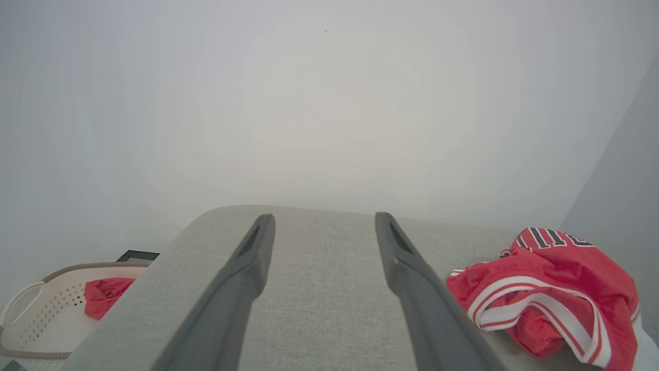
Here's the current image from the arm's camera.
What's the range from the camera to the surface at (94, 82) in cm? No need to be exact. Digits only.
55
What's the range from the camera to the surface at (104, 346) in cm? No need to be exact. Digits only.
25
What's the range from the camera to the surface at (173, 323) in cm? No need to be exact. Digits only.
27
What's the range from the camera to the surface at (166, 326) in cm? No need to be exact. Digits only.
27
